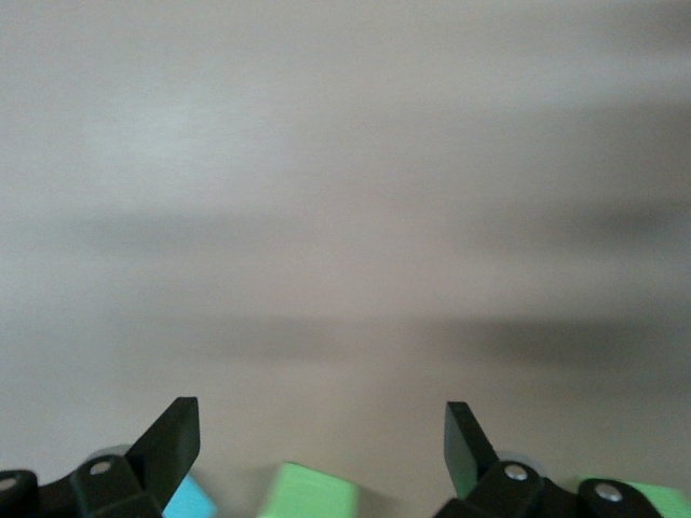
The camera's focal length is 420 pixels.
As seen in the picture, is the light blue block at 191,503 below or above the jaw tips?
below
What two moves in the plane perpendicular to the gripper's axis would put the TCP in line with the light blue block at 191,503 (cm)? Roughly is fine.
left by 12 and down by 15
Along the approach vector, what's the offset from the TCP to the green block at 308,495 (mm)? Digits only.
135
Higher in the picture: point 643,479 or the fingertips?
the fingertips
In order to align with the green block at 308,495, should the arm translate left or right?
left
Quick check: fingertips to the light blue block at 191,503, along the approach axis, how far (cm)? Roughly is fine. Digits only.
17
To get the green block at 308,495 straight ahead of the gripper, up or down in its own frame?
down
